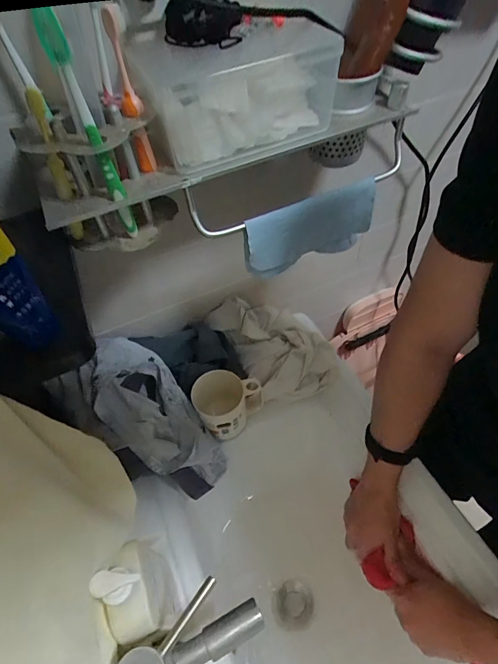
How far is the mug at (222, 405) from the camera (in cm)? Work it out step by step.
Edge pixels: (191, 401), (263, 401)
Real span: about 11.7 cm
Span in the image = 263 - 191 = 72 px
Focal length: about 370 px
Depth = focal length * real span / span in the image = 370 * 11.7 / 72 = 60.1 cm
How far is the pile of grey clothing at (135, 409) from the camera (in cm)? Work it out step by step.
Edge pixels: (97, 340), (216, 483)
Real span: about 27.2 cm
Span in the image = sqrt((216 - 97)^2 + (483 - 340)^2) = 186 px
Depth = focal length * real span / span in the image = 370 * 27.2 / 186 = 54.1 cm
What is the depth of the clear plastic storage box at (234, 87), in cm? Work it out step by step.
Edge pixels: (125, 51), (341, 51)
Real span: about 20.1 cm
Span in the image = 341 - 125 = 216 px
Depth = focal length * real span / span in the image = 370 * 20.1 / 216 = 34.4 cm
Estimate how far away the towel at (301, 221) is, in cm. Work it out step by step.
Edge pixels: (244, 250), (374, 206)
Real span: about 15.8 cm
Span in the image = sqrt((374 - 244)^2 + (250 - 206)^2) = 137 px
Depth = focal length * real span / span in the image = 370 * 15.8 / 137 = 42.7 cm
